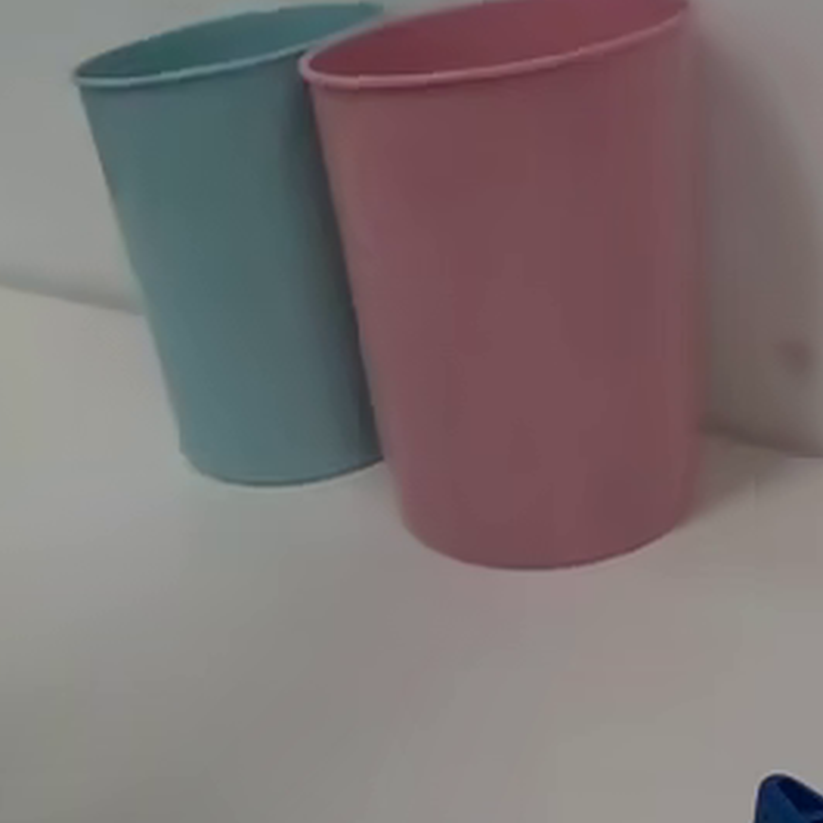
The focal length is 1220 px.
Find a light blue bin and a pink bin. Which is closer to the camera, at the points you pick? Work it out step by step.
Light blue bin: at (242, 239), depth ≈ 58.7 cm
Pink bin: at (521, 267), depth ≈ 47.6 cm
Compare the depths: 47.6 < 58.7
Closer to the camera: pink bin
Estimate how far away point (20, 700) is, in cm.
52.9
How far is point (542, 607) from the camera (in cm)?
52.0
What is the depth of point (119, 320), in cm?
93.5
